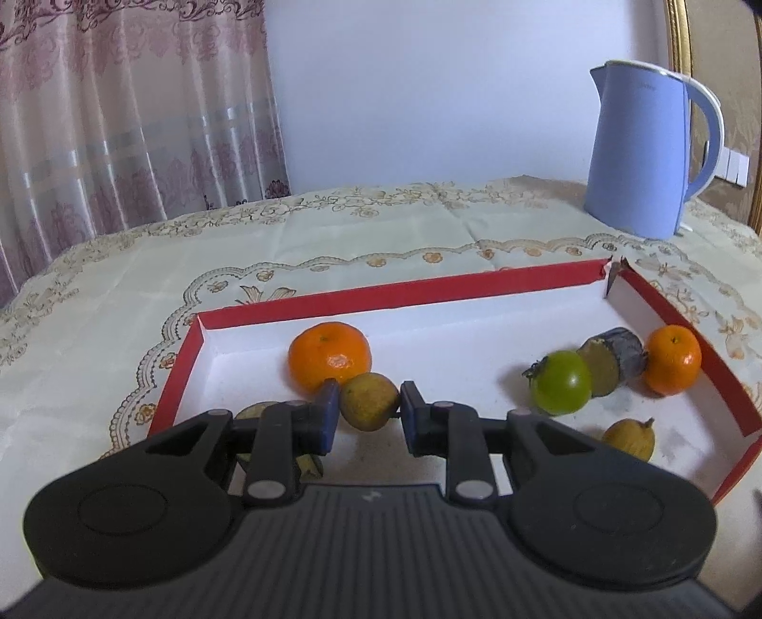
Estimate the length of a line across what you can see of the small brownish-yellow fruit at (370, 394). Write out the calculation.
Actual span ≈ 2.6 cm
Endpoints: (370, 372), (370, 432)
Span in pixels = 432 - 372 = 60 px
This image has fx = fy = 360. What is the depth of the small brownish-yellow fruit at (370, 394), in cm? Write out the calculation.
Distance = focal length · actual span / span in pixels = 360 · 2.6 / 60 = 15.6 cm
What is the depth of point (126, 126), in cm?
63.6
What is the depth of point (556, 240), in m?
0.35
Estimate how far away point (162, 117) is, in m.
0.71
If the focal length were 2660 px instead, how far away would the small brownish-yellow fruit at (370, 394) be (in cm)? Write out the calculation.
Distance = focal length · actual span / span in pixels = 2660 · 2.6 / 60 = 115.3 cm
